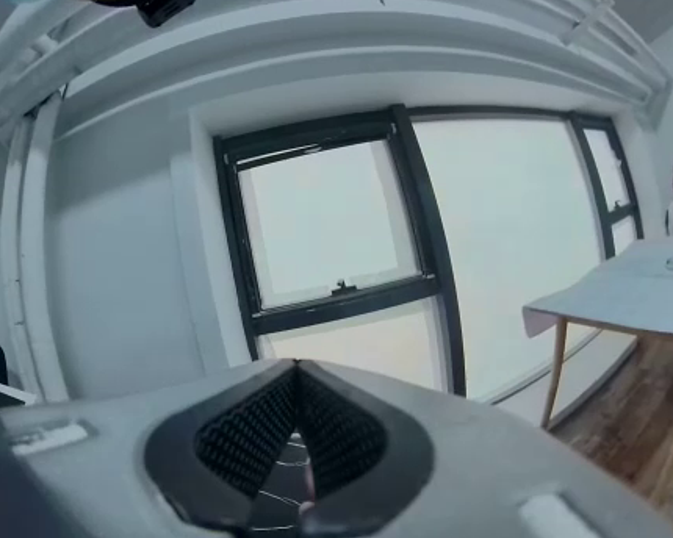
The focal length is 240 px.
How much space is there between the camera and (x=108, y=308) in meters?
0.642

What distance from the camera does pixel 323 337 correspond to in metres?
1.096

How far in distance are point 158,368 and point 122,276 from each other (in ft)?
1.184

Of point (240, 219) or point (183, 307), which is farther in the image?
point (240, 219)

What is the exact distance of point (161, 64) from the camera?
0.584 meters

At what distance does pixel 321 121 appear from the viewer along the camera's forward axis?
1.020 metres

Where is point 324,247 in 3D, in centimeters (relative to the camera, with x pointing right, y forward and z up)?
(-5.4, 111.1, 9.9)

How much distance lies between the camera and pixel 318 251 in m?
1.107

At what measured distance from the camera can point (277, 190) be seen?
1.059 metres

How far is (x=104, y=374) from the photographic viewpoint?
0.638m

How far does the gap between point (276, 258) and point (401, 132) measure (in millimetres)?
867

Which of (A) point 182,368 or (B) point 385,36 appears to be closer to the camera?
(A) point 182,368

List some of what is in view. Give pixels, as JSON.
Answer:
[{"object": "window latch", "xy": [340, 290]}]

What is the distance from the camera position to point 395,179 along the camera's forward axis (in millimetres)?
1142

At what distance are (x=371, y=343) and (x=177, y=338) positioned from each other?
0.836 meters

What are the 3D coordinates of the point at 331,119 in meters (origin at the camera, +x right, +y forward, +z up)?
(-0.009, 1.025, 0.728)

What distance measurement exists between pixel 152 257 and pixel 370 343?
39.17 inches

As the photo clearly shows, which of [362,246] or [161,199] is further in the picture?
[362,246]
